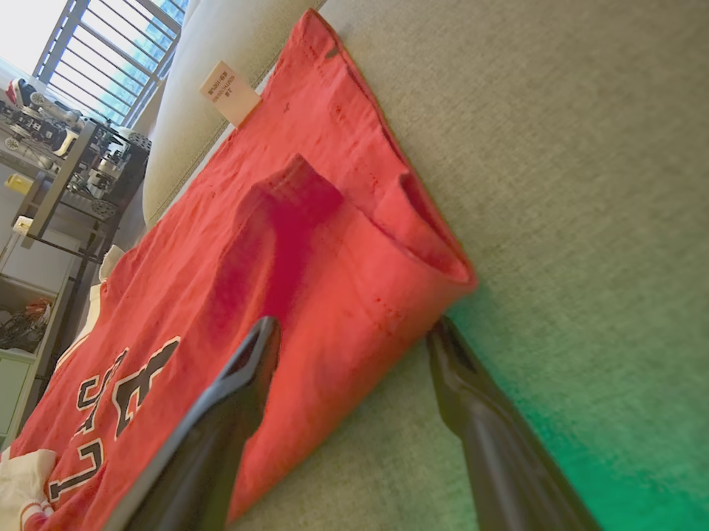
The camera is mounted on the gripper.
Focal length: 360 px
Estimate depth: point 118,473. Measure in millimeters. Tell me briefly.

Point 118,473 has a depth from the camera of 157 millimeters.

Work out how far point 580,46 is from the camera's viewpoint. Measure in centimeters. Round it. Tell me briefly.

The camera is separated from point 580,46 by 11 centimeters.

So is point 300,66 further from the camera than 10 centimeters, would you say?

yes

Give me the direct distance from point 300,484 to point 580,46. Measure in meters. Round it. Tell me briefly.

The estimated distance from point 580,46 to point 300,484 is 0.16 meters.

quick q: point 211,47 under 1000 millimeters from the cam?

yes

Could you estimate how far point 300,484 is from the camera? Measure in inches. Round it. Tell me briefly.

The distance from the camera to point 300,484 is 5 inches.

